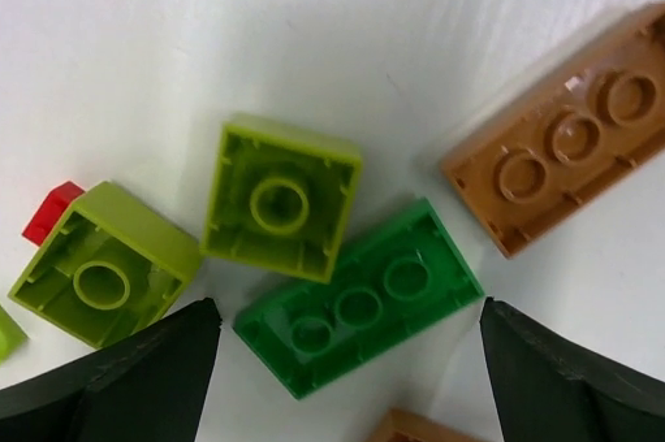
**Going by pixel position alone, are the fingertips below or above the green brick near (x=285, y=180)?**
The fingertips appear below the green brick near (x=285, y=180) in the shot.

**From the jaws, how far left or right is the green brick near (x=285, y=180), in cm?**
The sideways correction needed to align the end effector with the green brick near (x=285, y=180) is 1.2 cm to the left.

